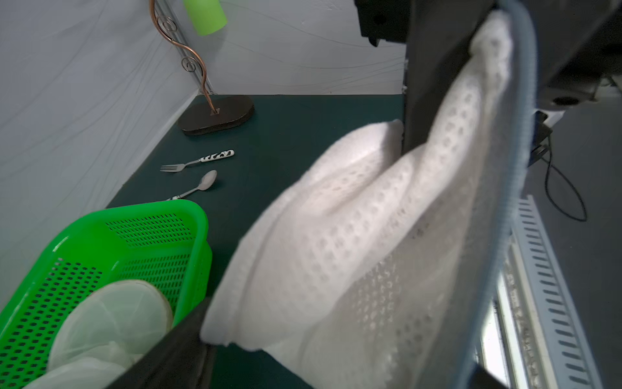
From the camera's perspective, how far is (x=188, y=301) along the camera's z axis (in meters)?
0.27

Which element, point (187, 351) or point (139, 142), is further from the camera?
point (139, 142)

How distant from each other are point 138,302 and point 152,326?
4.3 cm

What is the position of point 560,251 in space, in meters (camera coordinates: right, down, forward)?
(0.366, 0.086, 0.315)

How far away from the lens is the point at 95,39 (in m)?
0.48

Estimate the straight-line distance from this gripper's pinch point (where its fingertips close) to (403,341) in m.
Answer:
0.04

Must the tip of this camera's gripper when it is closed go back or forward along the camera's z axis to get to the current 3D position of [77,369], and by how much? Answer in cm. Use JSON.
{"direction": "forward", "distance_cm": 15.4}

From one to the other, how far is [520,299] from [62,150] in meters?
0.83

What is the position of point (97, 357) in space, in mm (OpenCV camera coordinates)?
(-255, 194, 265)

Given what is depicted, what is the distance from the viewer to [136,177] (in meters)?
0.55

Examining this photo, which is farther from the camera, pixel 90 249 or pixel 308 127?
pixel 308 127

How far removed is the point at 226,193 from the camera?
1.544 feet

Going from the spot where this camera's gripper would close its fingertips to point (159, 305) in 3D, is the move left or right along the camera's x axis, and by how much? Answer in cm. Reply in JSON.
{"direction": "left", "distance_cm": 22.5}

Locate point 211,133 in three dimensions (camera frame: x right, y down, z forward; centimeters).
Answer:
(-26.2, -13.9, 59.9)

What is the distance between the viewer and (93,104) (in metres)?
0.49

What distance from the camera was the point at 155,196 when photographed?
1.629 ft

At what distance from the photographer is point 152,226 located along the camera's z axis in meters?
0.37

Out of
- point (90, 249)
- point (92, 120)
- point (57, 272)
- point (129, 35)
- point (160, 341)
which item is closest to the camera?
point (160, 341)

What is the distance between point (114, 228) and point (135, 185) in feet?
0.62

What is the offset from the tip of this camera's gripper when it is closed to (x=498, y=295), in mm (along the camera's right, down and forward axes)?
(262, 88, 203)

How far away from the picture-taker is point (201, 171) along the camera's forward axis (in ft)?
1.70

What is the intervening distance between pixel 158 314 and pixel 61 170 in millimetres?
370

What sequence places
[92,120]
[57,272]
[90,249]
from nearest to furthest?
[57,272] → [90,249] → [92,120]

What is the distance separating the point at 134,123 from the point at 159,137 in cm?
6.6

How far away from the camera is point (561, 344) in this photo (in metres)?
0.26

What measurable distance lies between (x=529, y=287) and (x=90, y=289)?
0.67 meters
